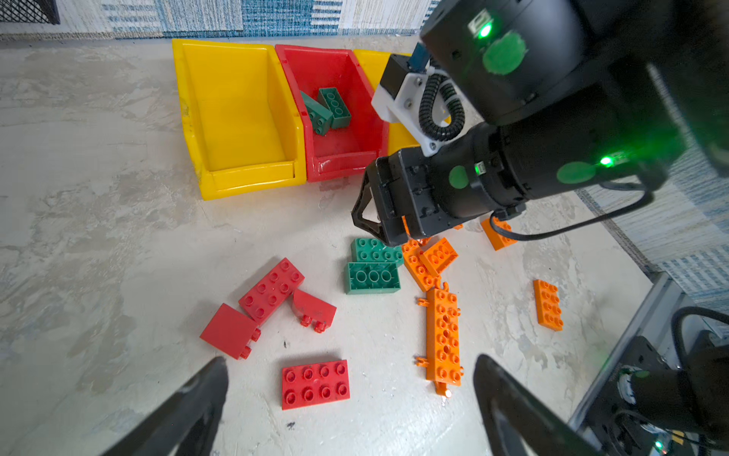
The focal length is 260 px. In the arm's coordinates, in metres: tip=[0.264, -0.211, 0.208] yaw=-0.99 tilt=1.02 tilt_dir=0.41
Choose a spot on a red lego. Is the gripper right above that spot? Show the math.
Red lego: pixel (315, 384)
Spot straight below the gripper: (296, 375)
Gap right in the image ≈ 0.019 m
Gap up in the image ≈ -0.006 m
Image right, in the arm's axes = (cos(yaw), sin(yaw)) = (cos(-0.99), sin(-0.99)) = (0.549, -0.836)
Image up, in the arm's axes = (-sin(yaw), cos(yaw)) = (0.836, 0.549)
Move = gap right × image right + gap up × image up = 0.019 × (0.549, -0.836) + (-0.006) × (0.836, 0.549) = (0.005, -0.019) m
New position = tip + move = (0.264, -0.211) + (0.005, -0.019) = (0.269, -0.230) m
Length of the move = √(0.005² + (-0.019)²) = 0.01965 m
Lined up (within 0.02 m)? 0.01965 < 0.02, so yes
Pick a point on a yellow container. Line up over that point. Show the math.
Yellow container: pixel (236, 118)
Spot straight below the gripper: (296, 375)
Gap right in the image ≈ -0.114 m
Gap up in the image ≈ 0.304 m
Image right, in the arm's axes = (cos(yaw), sin(yaw)) = (cos(-0.99), sin(-0.99)) = (0.549, -0.836)
Image up, in the arm's axes = (-sin(yaw), cos(yaw)) = (0.836, 0.549)
Move = gap right × image right + gap up × image up = -0.114 × (0.549, -0.836) + 0.304 × (0.836, 0.549) = (0.192, 0.262) m
New position = tip + move = (0.264, -0.211) + (0.192, 0.262) = (0.456, 0.051) m
Length of the move = √(0.192² + 0.262²) = 0.325 m
Lined up before moving (within 0.02 m)? 0.325 ≥ 0.02, so no
